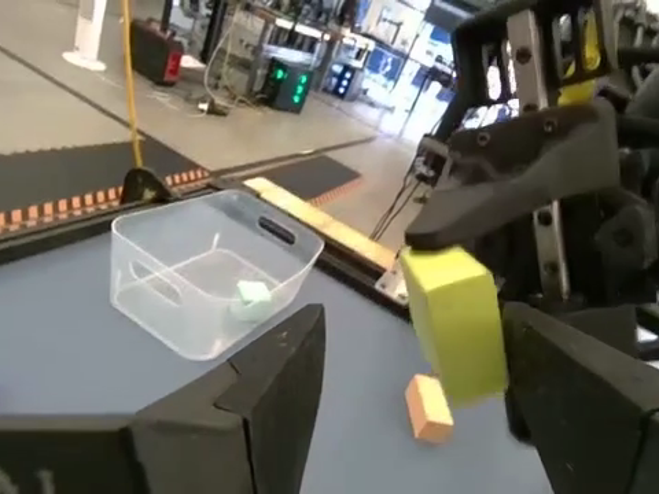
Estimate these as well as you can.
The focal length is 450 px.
Checking: how far is the surface at column 176, row 92 from my camera right now? (in metres) Roughly is fine.
Answer:
3.8 metres
Checking: how far is the surface at column 55, row 102 from my camera right now? (in metres) Roughly is fine.
Answer:
2.8 metres
Checking: how far is the surface at column 217, row 159 from my camera right now? (in metres) Roughly is fine.
Answer:
3.0 metres
Checking: how far is the surface at column 73, row 172 from my camera right now? (in metres) Roughly is fine.
Answer:
2.2 metres
Checking: how far is the surface at column 402, row 135 from my camera right now? (in metres) Roughly is fine.
Answer:
5.3 metres
Checking: how far is the surface at column 22, row 212 from my camera right now? (in metres) Roughly is fine.
Answer:
1.8 metres
I'm checking: the surface at column 548, row 298 further than 0.1 metres from the camera? (Y/N)
Answer:
Y
Find the distance between the surface at column 402, row 135 and the surface at column 176, row 92. (in metres) Roughly is fine.
Answer:
2.6 metres
